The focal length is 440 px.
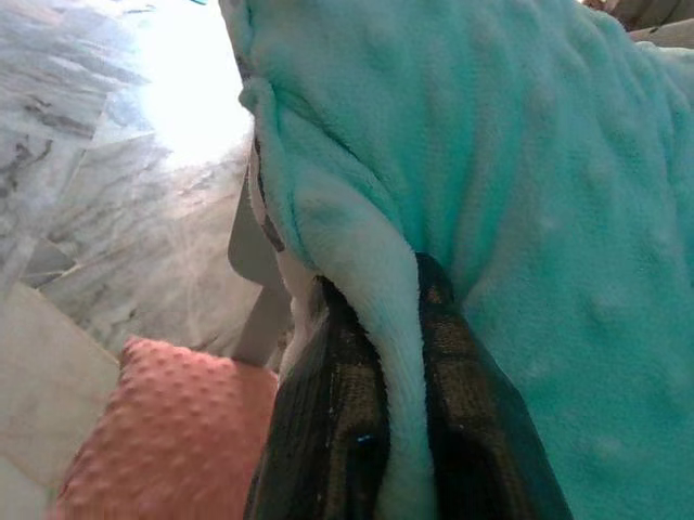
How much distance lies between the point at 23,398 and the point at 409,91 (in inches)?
34.11

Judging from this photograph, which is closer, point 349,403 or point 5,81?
point 349,403

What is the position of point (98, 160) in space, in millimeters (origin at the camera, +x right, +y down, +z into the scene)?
(-636, -259, 1103)

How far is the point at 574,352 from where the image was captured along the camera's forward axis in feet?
0.299

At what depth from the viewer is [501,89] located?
98 mm

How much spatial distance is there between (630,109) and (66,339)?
3.046ft

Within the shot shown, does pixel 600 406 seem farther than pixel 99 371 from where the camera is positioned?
No

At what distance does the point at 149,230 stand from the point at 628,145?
1.080 metres

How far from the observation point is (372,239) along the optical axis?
75mm

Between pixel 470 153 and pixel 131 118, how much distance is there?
139.6 centimetres

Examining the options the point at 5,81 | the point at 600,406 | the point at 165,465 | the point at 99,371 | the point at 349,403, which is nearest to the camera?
the point at 349,403

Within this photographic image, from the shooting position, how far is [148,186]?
1122 millimetres

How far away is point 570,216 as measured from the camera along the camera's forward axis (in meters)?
0.096

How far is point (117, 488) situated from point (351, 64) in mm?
430

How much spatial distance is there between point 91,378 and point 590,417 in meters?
0.877

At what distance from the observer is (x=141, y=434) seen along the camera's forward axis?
1.370 feet

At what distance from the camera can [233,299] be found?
102.2 cm

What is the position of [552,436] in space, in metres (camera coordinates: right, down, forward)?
(0.041, 0.035, 0.090)

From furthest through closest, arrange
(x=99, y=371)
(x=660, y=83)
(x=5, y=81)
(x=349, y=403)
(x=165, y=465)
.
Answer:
1. (x=5, y=81)
2. (x=99, y=371)
3. (x=165, y=465)
4. (x=660, y=83)
5. (x=349, y=403)

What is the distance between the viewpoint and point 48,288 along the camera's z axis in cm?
84.6

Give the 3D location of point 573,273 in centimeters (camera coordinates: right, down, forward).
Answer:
(4.8, 0.2, 9.3)

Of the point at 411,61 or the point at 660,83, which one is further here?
the point at 660,83

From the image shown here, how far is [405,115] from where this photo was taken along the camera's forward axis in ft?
0.310
